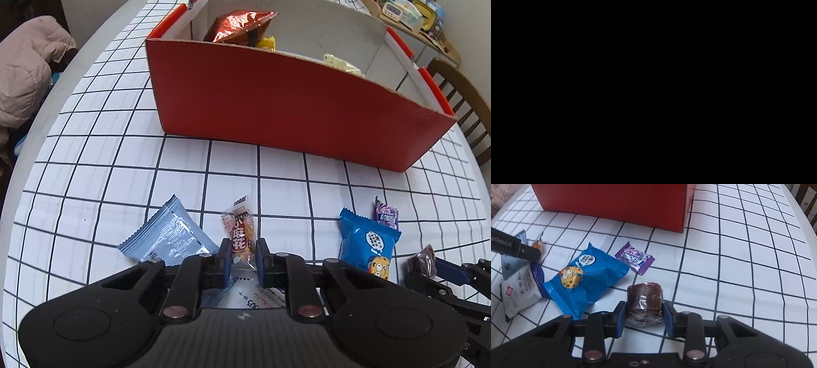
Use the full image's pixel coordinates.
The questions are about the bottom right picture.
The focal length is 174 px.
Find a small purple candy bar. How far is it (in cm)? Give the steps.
Location: (635, 258)
Edge pixels: (621, 247), (648, 267)
Size in the image = √((648 − 621)² + (267 − 247)²) = 34 px
True size ≈ 4.1 cm
Distance from the camera = focal length × true size ÷ size in the image = 174 × 4.1 ÷ 34 = 21.0 cm
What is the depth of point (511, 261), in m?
0.198
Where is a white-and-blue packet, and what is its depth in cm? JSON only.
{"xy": [521, 290], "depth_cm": 17.5}
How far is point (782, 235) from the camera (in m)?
0.223
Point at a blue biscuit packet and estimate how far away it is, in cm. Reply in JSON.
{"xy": [586, 281], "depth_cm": 16.4}
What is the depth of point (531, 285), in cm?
17.8
